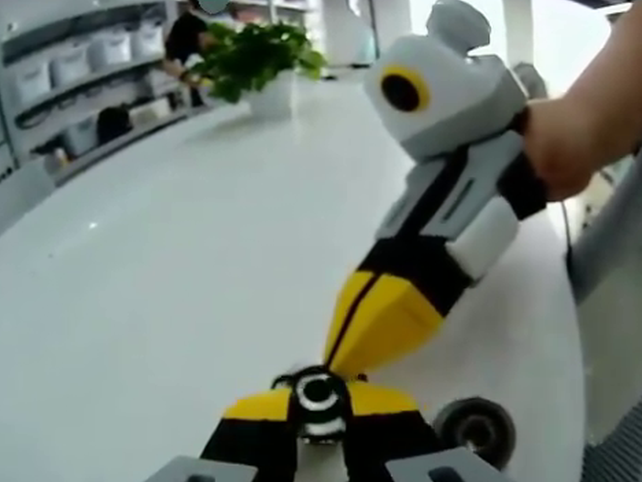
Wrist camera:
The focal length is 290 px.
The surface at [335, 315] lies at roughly 13.5 cm from the camera.
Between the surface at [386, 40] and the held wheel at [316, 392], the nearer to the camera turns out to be the held wheel at [316, 392].
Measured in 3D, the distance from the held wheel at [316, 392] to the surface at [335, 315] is 3.8 cm.
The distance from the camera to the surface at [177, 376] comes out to 14.9 cm.
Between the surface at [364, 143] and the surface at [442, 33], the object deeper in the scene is the surface at [364, 143].
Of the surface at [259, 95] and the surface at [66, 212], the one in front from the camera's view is the surface at [66, 212].
